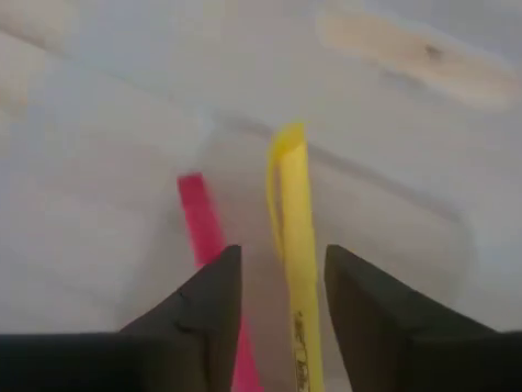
Knock the pink marker seen at 201,213 into the yellow marker seen at 293,235: which way does the yellow marker seen at 293,235 go on camera, left or right?
Right
Camera's view: is leftward or rightward the way to push the yellow marker seen at 293,235 so it ends up touching the pink marker seen at 201,213?
Leftward
